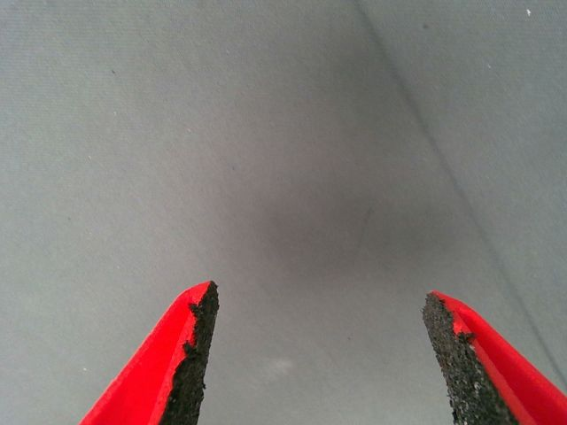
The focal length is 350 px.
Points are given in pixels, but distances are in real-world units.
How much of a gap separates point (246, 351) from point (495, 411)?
0.511 feet

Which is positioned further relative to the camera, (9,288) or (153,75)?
(9,288)

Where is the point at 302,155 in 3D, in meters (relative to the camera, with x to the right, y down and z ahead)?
(0.005, -0.025, 0.145)

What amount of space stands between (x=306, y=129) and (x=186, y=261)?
3.52 inches

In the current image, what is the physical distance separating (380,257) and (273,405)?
12.7 centimetres

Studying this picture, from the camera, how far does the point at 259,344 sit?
7.71 inches

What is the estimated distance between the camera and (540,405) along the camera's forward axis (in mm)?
60

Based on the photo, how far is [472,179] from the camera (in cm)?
14.2

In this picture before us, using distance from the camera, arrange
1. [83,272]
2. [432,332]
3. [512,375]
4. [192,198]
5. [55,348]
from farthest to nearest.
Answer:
[55,348]
[83,272]
[192,198]
[432,332]
[512,375]

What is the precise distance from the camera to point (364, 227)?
157 mm

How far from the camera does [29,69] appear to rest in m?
0.141

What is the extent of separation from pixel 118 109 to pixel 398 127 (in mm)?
116

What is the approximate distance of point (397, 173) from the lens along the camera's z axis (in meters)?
0.144

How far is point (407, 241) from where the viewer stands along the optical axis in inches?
6.22

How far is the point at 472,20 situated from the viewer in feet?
0.387

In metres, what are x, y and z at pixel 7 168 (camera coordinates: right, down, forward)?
(-0.134, -0.022, 0.162)

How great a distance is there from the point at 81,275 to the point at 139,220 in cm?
5.4

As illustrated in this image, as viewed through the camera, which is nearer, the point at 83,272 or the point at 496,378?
the point at 496,378

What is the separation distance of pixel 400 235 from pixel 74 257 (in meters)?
0.166

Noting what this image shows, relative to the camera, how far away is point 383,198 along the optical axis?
0.491 ft

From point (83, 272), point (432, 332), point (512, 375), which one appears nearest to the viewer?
point (512, 375)

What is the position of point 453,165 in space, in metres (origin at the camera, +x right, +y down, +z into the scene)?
(0.067, -0.021, 0.140)

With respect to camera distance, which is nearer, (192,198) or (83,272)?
(192,198)
